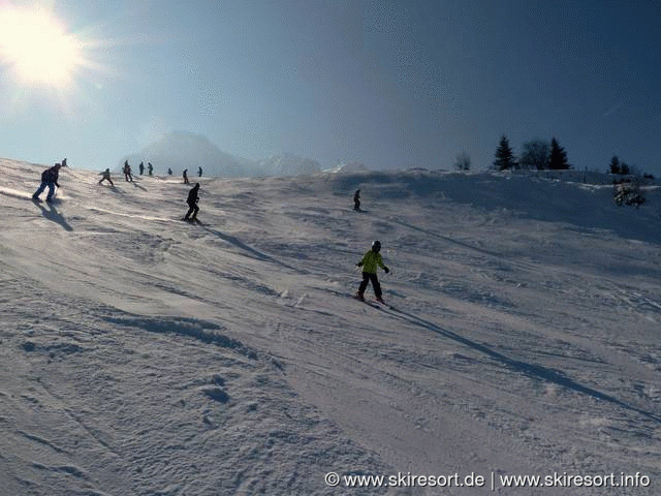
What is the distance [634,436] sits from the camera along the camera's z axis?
5.63 meters

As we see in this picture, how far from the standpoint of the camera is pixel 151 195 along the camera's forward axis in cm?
2814

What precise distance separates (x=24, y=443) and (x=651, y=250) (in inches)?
1050

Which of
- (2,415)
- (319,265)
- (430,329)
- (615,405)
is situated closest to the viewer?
(2,415)

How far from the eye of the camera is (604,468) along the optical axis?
484cm

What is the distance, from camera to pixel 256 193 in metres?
34.8

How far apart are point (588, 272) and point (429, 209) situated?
13973 mm

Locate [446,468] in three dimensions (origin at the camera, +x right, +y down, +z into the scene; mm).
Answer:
(1137, 2157, 4496)

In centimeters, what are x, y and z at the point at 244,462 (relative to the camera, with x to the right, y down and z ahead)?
(-77, 190, 408)

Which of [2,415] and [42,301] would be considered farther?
[42,301]

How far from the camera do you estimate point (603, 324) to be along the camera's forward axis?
11.3 metres

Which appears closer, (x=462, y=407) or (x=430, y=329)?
(x=462, y=407)

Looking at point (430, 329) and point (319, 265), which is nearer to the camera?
point (430, 329)

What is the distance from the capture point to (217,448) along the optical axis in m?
4.20

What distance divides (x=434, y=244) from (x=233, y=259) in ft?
34.8

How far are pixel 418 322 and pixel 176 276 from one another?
5465 millimetres

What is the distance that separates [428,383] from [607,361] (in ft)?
14.2

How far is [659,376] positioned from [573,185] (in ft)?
114

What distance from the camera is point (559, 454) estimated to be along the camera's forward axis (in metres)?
5.03

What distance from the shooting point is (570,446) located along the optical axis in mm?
5203

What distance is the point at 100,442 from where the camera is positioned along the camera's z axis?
4.07m

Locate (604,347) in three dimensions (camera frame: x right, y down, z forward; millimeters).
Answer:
(5593, 2033, 9375)

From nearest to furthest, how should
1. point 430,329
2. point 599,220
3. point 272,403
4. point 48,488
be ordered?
point 48,488 < point 272,403 < point 430,329 < point 599,220
